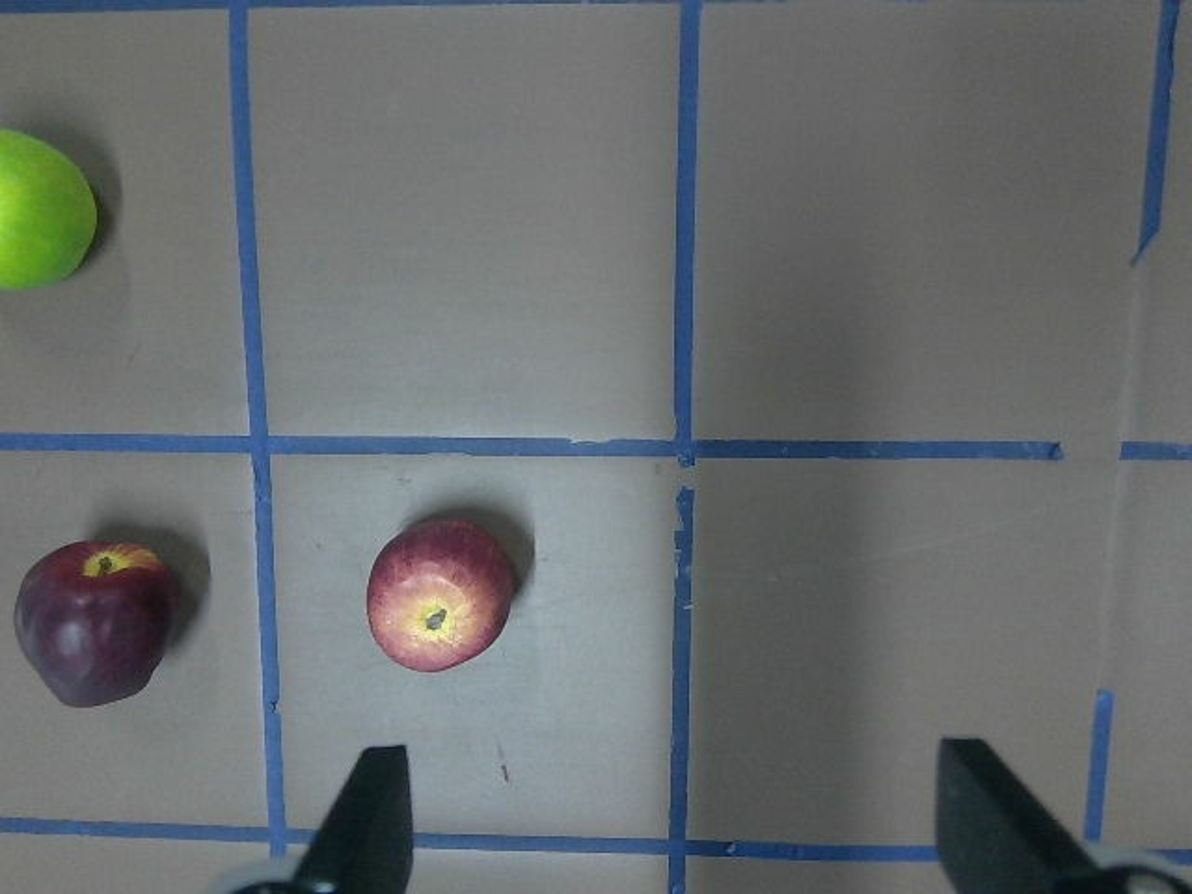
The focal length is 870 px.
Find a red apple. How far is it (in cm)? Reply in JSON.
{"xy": [442, 593], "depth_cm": 42.1}
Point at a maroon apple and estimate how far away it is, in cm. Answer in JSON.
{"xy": [94, 621], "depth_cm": 42.4}
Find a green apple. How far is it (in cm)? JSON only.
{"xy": [34, 209], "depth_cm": 40.9}
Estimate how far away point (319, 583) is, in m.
0.485
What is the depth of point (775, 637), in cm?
48.3
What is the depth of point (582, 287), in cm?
45.5
